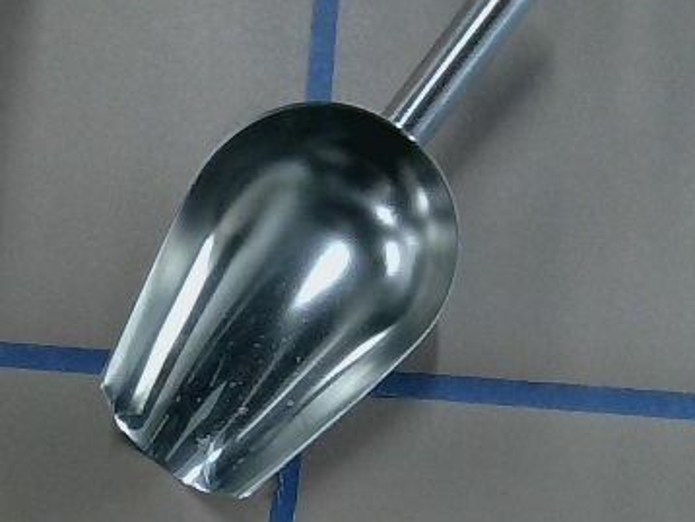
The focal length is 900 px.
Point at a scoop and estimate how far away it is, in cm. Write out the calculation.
Location: (301, 274)
Opposite edges: (242, 129), (456, 236)
Span in the image = sqrt((456 - 242)^2 + (236 - 129)^2) = 239 px
True span: about 8.2 cm
Depth = focal length * true span / span in the image = 900 * 8.2 / 239 = 30.9 cm
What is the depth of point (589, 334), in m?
0.34
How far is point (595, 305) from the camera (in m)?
0.34
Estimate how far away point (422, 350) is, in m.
0.34
